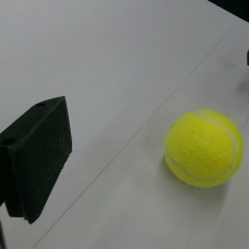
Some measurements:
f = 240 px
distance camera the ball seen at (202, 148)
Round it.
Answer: 0.18 metres.
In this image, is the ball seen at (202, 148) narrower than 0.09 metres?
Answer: Yep.
